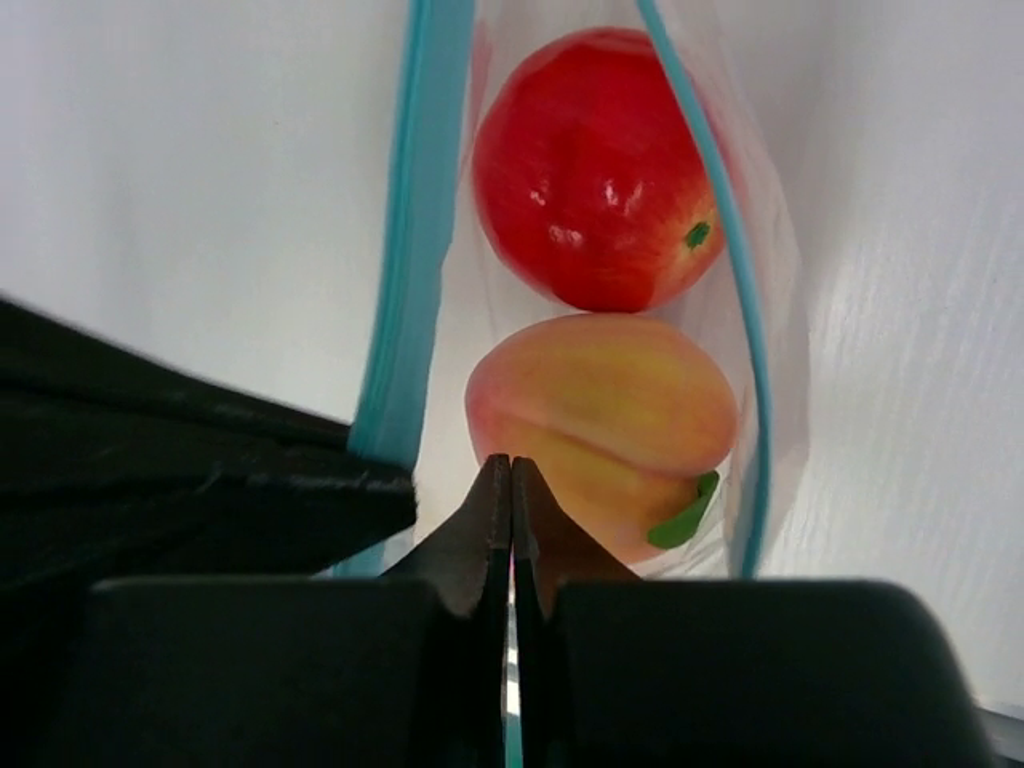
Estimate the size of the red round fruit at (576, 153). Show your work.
Actual span ≈ 7.7 cm
Edge pixels: (536, 52), (639, 310)
Apparent span = sqrt((639 - 536)^2 + (310 - 52)^2) = 278 px
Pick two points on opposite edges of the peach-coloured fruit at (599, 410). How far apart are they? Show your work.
Actual span ≈ 6.7 cm
Edge pixels: (505, 343), (705, 486)
Apparent span = sqrt((705 - 505)^2 + (486 - 343)^2) = 246 px
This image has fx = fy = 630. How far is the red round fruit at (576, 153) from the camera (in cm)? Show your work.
Depth = focal length * actual span / apparent span = 630 * 7.7 / 278 = 17.4 cm
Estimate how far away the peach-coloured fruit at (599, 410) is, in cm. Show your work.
Depth = focal length * actual span / apparent span = 630 * 6.7 / 246 = 17.2 cm
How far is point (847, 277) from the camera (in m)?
0.21
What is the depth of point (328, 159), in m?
0.28
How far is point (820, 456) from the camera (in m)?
0.23
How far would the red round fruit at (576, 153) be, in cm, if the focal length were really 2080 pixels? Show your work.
Depth = focal length * actual span / apparent span = 2080 * 7.7 / 278 = 57.6 cm
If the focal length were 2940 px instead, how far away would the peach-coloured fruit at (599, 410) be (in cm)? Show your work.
Depth = focal length * actual span / apparent span = 2940 * 6.7 / 246 = 80.1 cm
